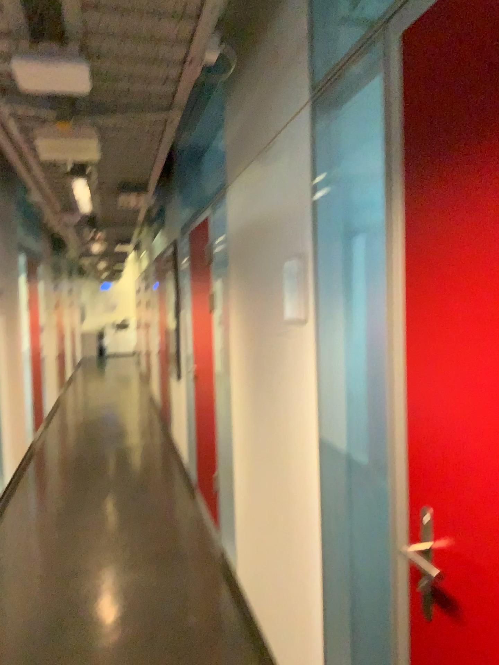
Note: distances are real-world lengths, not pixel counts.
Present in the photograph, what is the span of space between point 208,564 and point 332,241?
2336 mm

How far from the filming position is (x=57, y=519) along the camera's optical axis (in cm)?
398

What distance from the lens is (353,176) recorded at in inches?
64.3

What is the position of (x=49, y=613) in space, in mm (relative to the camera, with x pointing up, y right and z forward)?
(-1447, -1000, 2785)

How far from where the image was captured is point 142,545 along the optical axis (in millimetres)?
3541

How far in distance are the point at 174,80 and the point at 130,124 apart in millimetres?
517

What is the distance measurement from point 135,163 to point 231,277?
82 cm

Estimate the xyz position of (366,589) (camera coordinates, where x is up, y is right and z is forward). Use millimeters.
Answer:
(-776, 346, 1626)

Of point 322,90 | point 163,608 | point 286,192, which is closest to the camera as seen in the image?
point 322,90

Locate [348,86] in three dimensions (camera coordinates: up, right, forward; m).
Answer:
(0.68, 0.29, 1.58)

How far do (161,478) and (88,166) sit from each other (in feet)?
9.70

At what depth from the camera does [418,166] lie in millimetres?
1098

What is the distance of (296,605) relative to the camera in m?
1.98

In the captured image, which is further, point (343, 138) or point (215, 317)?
point (215, 317)

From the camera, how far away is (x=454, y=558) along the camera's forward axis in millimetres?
1029

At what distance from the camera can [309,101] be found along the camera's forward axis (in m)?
1.65

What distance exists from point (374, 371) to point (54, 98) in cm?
143

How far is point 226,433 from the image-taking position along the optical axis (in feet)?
10.4

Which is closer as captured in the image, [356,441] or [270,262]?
[356,441]

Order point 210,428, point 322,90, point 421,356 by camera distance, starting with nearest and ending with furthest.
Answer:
point 421,356, point 322,90, point 210,428

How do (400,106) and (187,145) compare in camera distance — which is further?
(187,145)

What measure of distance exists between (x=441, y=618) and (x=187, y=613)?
1.99 metres

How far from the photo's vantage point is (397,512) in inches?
49.6
